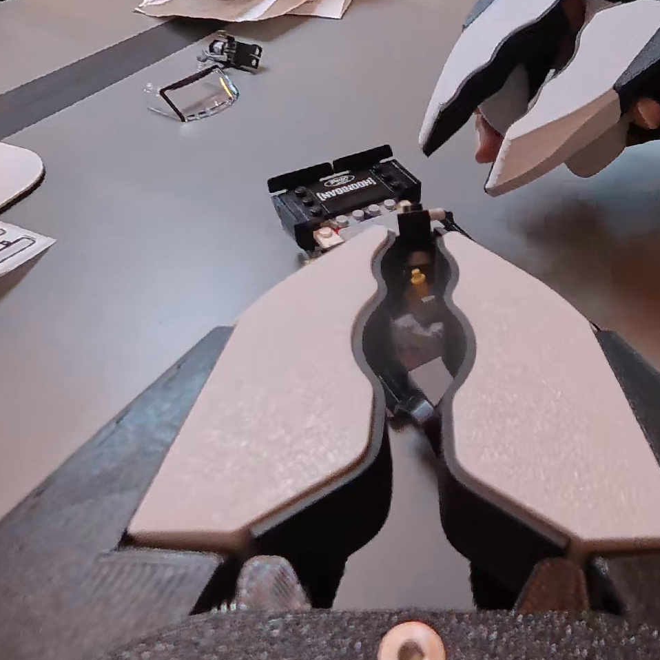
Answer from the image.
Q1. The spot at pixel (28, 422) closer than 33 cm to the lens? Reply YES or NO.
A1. YES

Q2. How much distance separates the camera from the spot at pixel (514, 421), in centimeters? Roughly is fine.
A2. Roughly 8 cm.

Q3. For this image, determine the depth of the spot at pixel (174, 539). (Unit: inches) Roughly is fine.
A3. Depth: 3 in.

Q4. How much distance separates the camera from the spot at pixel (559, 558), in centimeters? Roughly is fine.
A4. I'd estimate 6 cm.

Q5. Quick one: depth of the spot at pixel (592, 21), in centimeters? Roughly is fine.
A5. I'd estimate 19 cm.

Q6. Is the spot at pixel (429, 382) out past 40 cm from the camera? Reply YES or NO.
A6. NO

